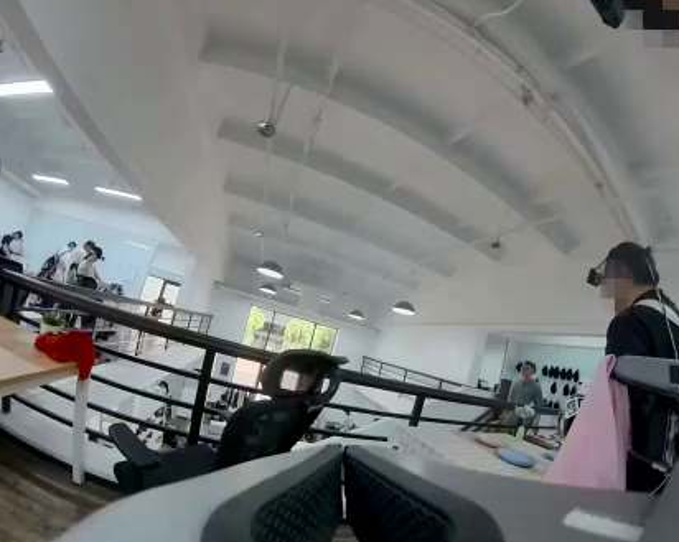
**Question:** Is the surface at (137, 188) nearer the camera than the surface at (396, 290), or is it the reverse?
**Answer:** the surface at (137, 188)

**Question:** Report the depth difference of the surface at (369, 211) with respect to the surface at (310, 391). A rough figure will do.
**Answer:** about 15ft

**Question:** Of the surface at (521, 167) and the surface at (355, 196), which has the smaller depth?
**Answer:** the surface at (521, 167)

